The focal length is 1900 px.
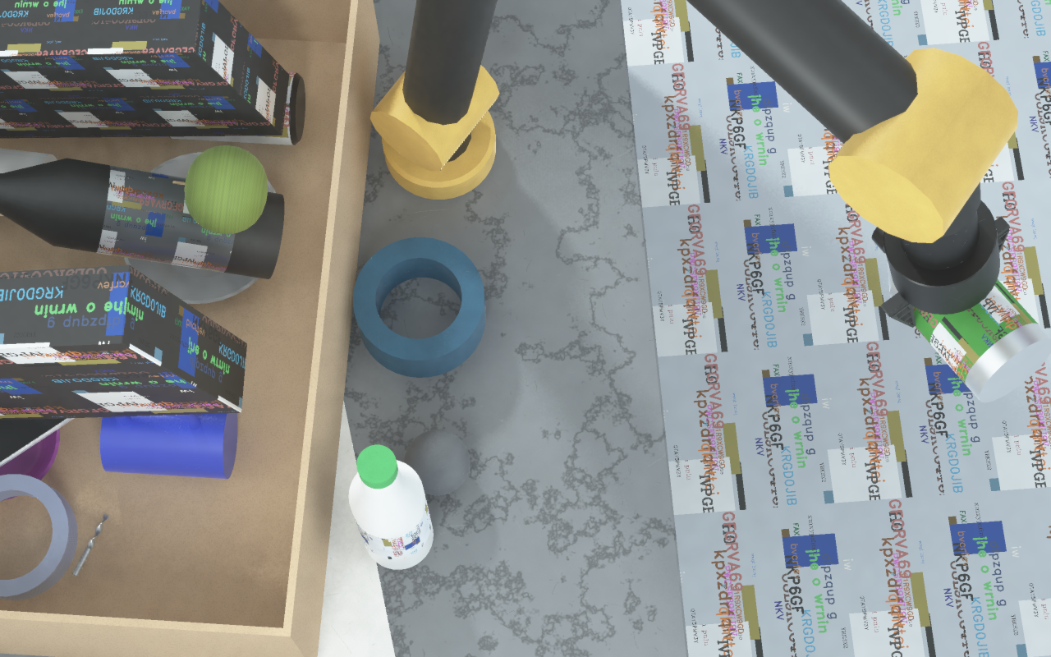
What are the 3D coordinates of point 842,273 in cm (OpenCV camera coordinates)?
(42.7, -7.5, 255.7)

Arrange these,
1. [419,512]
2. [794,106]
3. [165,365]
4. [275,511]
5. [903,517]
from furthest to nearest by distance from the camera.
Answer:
1. [794,106]
2. [903,517]
3. [275,511]
4. [419,512]
5. [165,365]

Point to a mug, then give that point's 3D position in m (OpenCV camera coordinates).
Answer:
(170, 444), at (-0.300, 0.098, 1.601)

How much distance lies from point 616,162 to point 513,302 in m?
0.168

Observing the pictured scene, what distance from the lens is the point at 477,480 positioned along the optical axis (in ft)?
5.442

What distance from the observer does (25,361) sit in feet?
4.624

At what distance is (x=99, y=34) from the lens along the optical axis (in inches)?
59.73

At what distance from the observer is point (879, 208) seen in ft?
3.731

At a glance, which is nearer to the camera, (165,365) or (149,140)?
(165,365)

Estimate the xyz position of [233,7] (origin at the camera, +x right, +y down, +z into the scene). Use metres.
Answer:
(-0.269, -0.295, 1.747)

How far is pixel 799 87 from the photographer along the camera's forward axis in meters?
1.121

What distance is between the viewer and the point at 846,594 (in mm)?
2410

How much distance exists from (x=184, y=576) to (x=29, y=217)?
33.2 centimetres

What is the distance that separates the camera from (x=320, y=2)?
1.726 metres

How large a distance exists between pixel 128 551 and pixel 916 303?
0.731 m

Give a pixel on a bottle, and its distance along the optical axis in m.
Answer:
(390, 509), 1.477 m

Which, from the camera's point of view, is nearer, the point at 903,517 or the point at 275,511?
the point at 275,511

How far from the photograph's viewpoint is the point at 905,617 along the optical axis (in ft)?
7.874

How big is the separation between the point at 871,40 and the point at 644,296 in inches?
24.60
